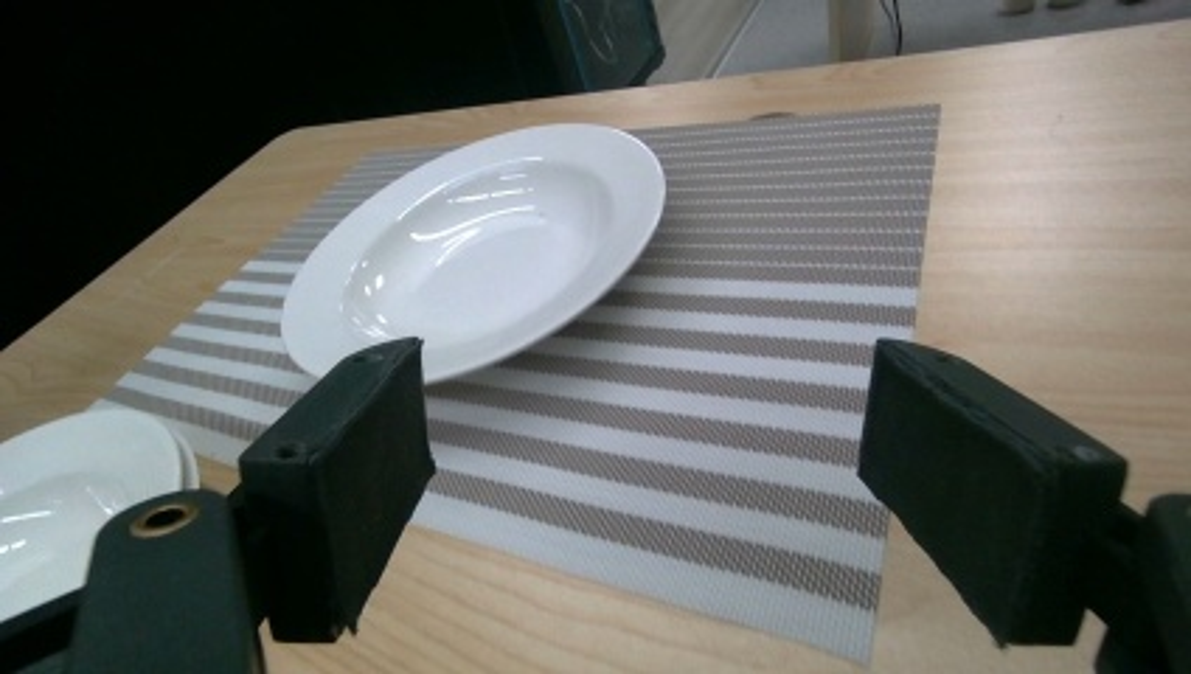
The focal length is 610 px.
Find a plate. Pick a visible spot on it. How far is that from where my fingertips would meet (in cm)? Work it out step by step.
Where the fingertips would meet: pixel (642, 372), depth ≈ 11.2 cm
Plate: pixel (490, 245), depth ≈ 36.4 cm
Ahead = object depth − fingertip depth = 36.4 − 11.2 = 25.2 cm
Right of the fingertips ≈ -7.1 cm
Down from the fingertips ≈ -6.1 cm
Distance = √(ahead² + right² + down²) = √(25.2² + (-7.1)² + (-6.1)²) = 26.9 cm
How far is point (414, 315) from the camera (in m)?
0.345
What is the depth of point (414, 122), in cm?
57.7
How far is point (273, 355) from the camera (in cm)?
36.7
